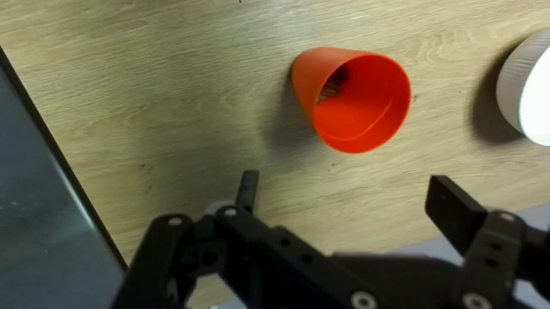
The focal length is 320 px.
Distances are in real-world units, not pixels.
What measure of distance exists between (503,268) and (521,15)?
430 mm

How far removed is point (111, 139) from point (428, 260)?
1.138 feet

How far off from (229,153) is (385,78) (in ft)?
0.649

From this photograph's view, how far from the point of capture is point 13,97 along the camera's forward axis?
320 mm

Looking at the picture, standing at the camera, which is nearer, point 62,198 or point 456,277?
point 456,277

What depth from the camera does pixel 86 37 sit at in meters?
0.304

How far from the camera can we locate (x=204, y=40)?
1.068 ft

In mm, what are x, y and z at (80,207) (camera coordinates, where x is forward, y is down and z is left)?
(380, 63, 236)

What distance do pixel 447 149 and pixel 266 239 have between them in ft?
1.418

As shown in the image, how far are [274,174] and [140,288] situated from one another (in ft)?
1.084

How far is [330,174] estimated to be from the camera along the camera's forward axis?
427 mm

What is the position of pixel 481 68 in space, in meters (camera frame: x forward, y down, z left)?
(0.402, -0.111, -0.260)

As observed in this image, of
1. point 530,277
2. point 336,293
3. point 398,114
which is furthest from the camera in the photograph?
point 398,114

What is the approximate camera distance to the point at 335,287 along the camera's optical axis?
73mm

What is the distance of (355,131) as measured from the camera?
290 millimetres

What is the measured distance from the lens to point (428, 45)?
0.376 metres

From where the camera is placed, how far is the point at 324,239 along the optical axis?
474 millimetres

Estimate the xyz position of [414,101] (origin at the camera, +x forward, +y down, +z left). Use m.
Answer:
(0.405, -0.069, -0.176)

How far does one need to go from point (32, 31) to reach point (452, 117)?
0.486 m

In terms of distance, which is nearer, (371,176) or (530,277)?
(530,277)

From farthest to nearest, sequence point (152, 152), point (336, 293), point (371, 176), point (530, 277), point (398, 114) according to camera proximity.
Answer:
1. point (371, 176)
2. point (152, 152)
3. point (398, 114)
4. point (530, 277)
5. point (336, 293)

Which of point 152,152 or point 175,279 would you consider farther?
point 152,152

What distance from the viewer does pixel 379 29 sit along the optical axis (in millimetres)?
357
